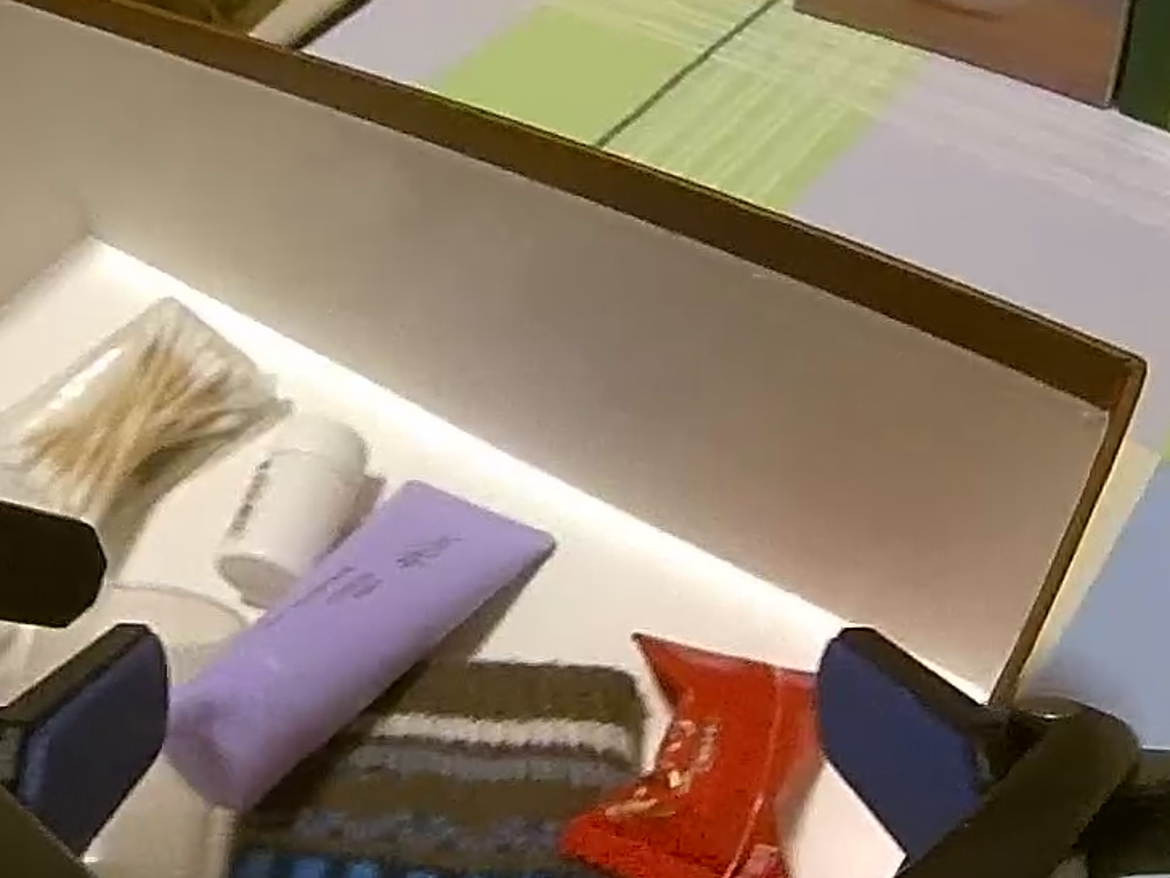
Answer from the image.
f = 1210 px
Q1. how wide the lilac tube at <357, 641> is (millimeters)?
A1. 32 millimeters

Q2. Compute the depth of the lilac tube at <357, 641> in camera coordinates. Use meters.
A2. 0.258 meters

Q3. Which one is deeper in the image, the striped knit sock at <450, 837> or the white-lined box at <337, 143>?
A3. the white-lined box

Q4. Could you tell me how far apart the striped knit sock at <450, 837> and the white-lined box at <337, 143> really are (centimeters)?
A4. 15.7 centimeters

